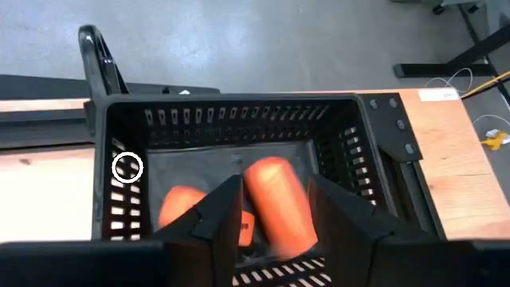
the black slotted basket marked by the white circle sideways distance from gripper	0.079 meters to the left
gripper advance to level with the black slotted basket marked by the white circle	0.032 meters
